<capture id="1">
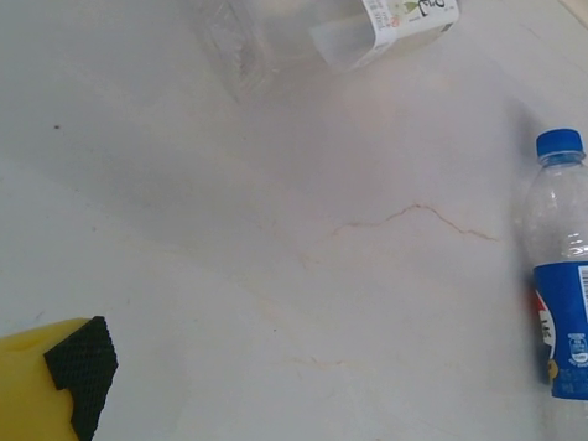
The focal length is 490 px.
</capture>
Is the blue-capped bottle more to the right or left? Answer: Right.
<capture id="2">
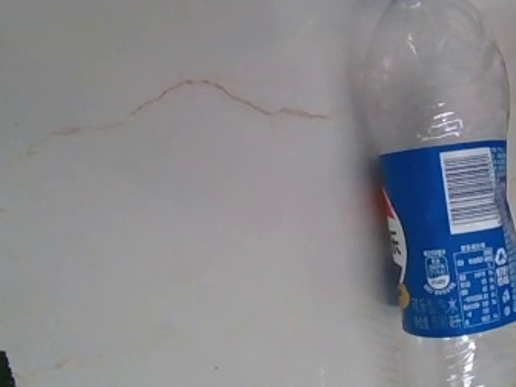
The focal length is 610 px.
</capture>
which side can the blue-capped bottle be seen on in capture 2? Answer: Right.
